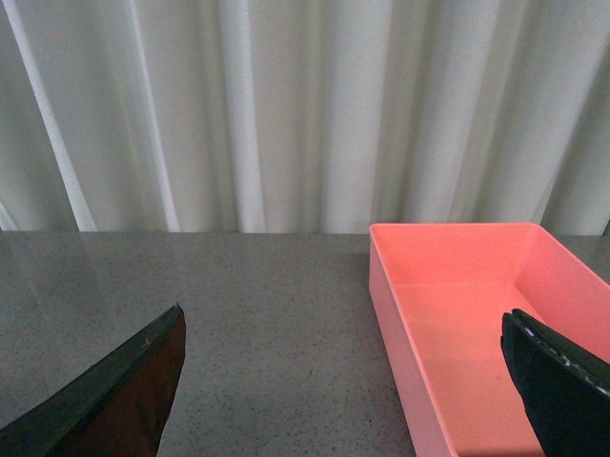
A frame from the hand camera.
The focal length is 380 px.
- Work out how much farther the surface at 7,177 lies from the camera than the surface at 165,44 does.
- It's 0.113 meters farther away.
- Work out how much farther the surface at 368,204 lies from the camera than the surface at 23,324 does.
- It's 0.175 meters farther away.
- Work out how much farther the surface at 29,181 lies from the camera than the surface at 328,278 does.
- It's 0.095 meters farther away.
